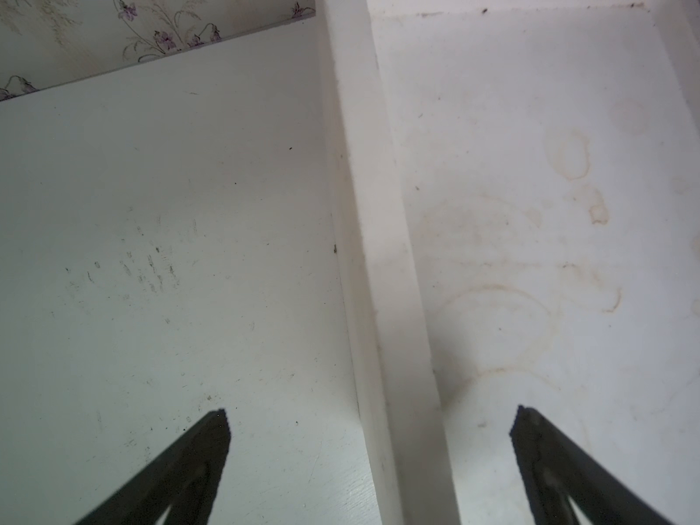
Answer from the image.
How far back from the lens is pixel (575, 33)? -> 5.4 inches.
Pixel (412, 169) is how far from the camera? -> 4.8 inches.
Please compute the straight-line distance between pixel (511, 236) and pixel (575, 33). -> 4.2 inches.
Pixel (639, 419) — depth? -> 4.3 inches.
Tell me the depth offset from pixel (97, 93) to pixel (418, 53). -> -10.2 inches.
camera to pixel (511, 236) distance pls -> 4.7 inches.
